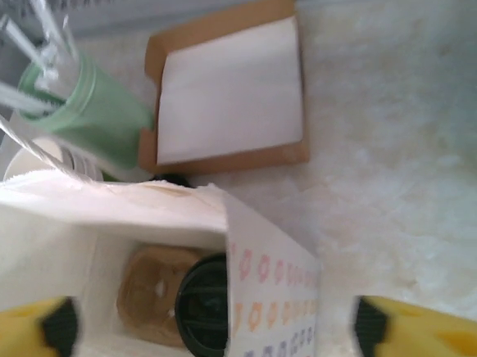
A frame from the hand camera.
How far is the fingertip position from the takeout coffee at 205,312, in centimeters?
About 17.5 cm.
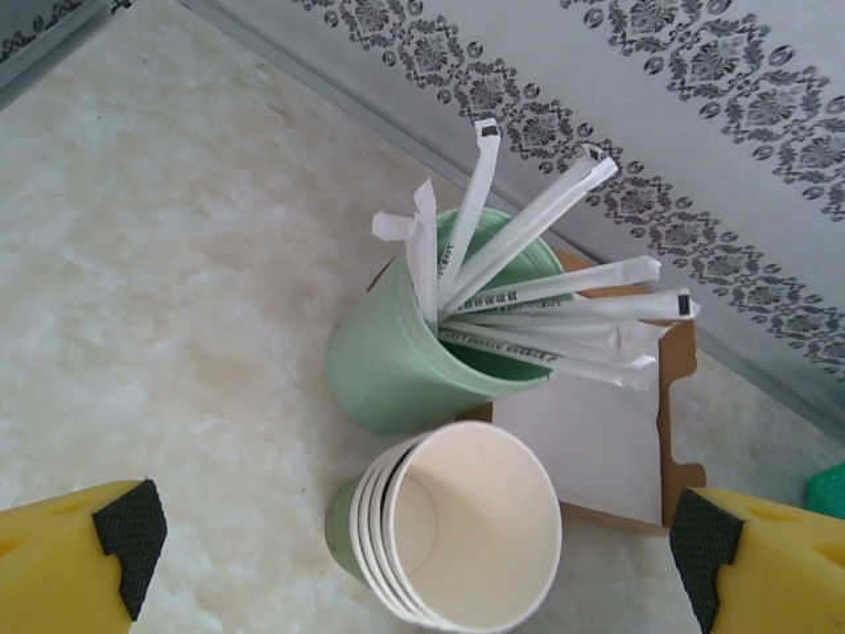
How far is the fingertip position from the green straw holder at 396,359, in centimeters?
About 19.2 cm.
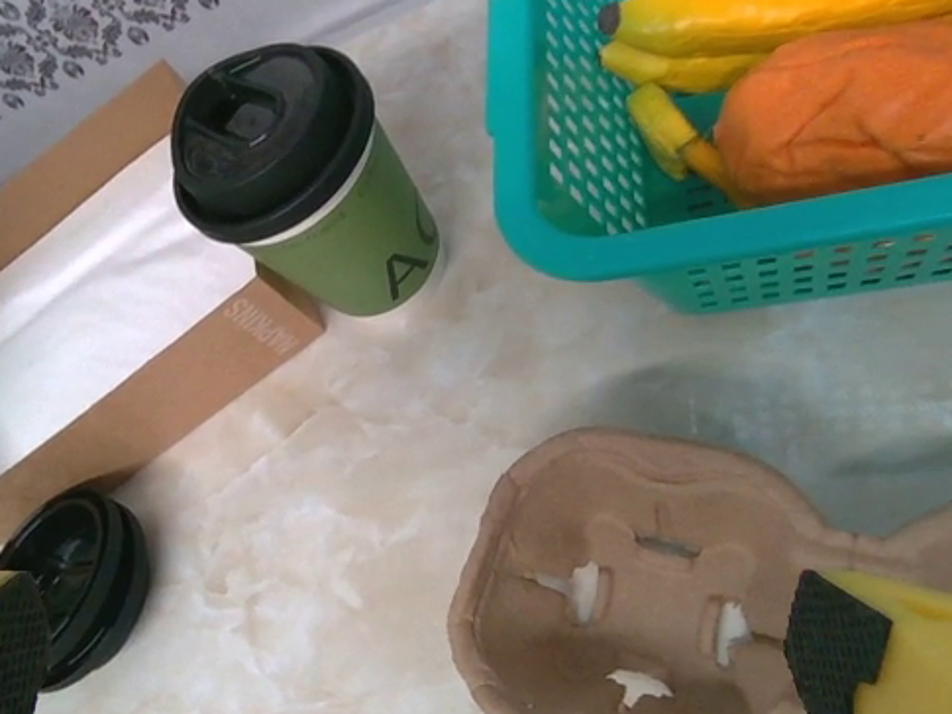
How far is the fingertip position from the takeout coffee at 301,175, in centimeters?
About 20.5 cm.
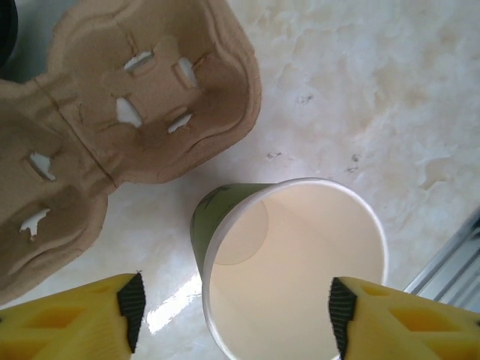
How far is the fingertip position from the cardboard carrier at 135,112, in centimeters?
About 14.9 cm.
